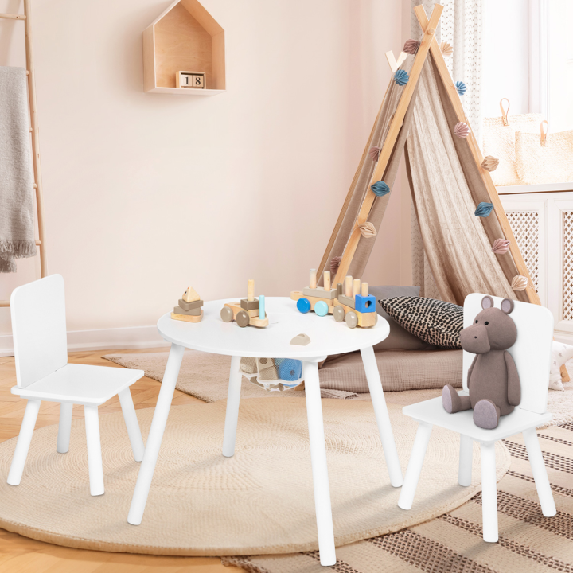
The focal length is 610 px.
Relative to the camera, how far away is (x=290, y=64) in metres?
3.74

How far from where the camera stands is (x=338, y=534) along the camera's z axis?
1435 mm

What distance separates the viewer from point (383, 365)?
103 inches

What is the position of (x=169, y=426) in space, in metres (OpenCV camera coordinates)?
(-0.41, 0.50, 2.16)

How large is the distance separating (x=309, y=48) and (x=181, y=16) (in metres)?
0.80

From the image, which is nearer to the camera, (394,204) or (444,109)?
(444,109)

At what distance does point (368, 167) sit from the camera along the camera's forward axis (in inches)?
118

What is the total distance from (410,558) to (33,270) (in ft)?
8.87

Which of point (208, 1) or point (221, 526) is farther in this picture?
point (208, 1)

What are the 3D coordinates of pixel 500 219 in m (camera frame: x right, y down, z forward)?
(0.93, -0.29, 2.67)

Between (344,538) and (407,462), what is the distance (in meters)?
0.49

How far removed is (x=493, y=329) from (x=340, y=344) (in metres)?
0.39

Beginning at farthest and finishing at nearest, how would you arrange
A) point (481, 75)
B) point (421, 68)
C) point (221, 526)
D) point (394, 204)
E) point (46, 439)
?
point (394, 204) → point (481, 75) → point (421, 68) → point (46, 439) → point (221, 526)

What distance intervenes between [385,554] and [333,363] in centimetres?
133

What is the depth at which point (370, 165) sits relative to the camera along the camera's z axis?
299 cm

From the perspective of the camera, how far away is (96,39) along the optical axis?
11.0 ft

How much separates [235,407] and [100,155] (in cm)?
208

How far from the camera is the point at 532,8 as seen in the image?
3.67 meters

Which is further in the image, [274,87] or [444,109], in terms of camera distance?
[274,87]

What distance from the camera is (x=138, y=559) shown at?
137 centimetres

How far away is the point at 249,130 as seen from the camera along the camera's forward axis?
368 cm

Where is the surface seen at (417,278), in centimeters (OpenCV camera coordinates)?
(78, -4, 364)

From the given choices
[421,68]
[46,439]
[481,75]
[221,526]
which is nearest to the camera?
[221,526]
